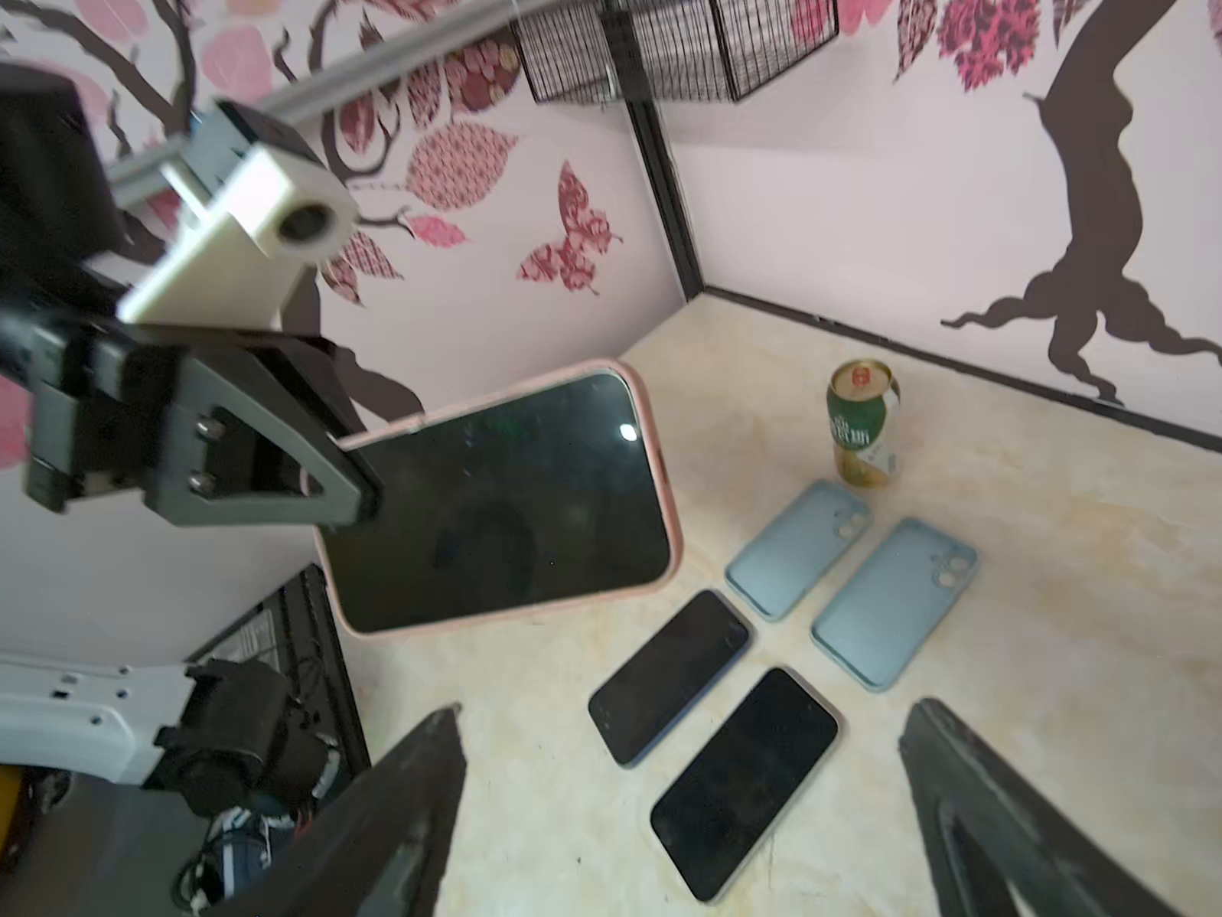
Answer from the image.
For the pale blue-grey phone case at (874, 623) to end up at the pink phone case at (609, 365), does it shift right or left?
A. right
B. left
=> B.
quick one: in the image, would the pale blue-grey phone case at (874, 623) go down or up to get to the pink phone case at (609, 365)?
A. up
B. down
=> A.
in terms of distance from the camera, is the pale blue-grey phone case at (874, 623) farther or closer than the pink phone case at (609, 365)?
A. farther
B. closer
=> A.
